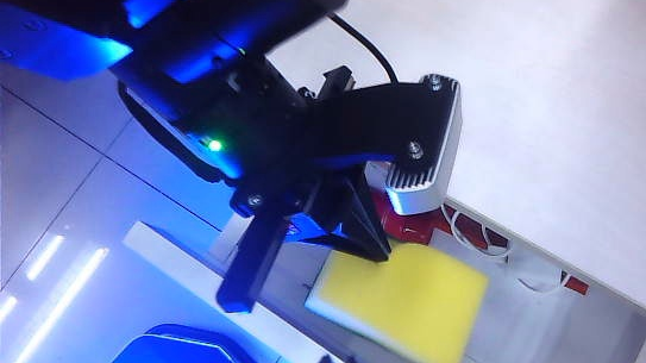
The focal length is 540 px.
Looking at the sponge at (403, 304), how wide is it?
The sponge at (403, 304): about 0.067 m.
